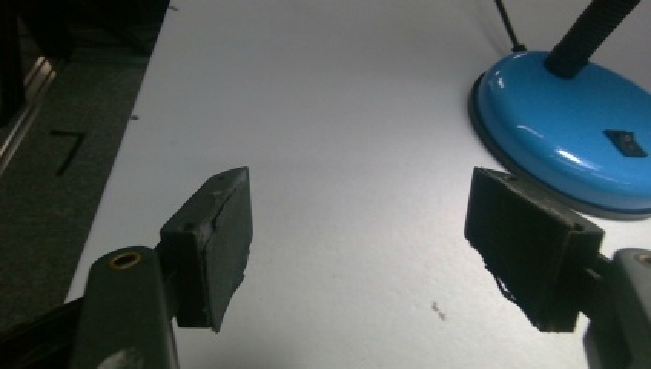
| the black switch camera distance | 199 mm |
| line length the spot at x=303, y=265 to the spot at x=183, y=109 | 123 mm |
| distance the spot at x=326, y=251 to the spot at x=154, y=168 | 101 mm |
